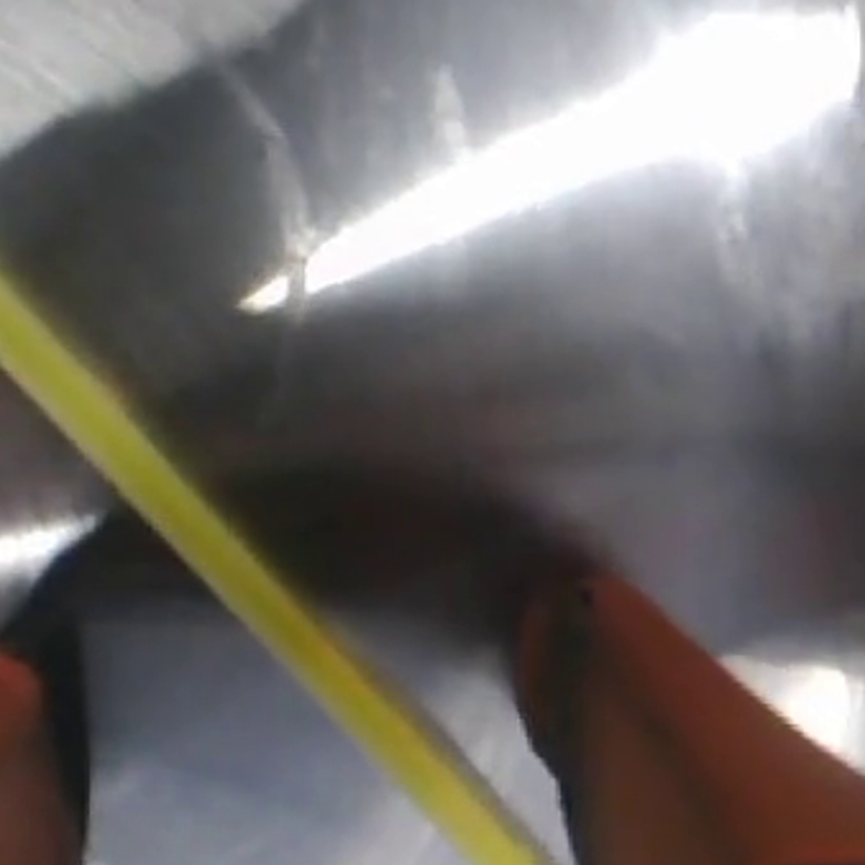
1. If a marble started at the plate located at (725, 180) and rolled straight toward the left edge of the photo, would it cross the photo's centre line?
yes
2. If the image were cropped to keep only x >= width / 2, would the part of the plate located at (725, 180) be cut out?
no
